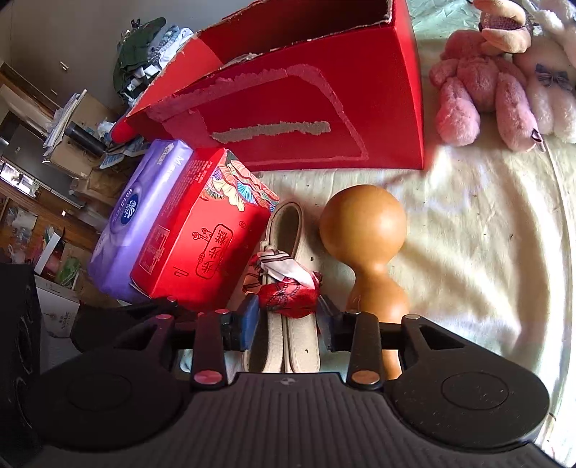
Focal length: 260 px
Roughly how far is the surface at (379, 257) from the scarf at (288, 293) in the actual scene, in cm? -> 6.1
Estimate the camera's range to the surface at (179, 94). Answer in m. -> 0.189
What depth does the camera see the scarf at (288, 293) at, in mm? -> 135
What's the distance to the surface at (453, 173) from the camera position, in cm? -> 18.3
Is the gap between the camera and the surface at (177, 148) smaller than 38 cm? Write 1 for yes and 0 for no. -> 1
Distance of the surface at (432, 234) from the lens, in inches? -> 6.9
